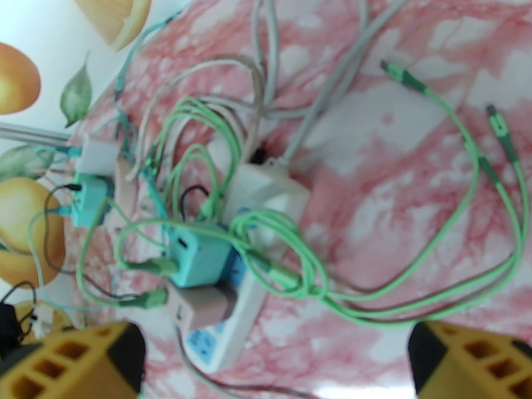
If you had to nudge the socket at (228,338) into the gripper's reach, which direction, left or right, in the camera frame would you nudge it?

right

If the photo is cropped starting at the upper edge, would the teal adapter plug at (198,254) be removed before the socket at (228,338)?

yes

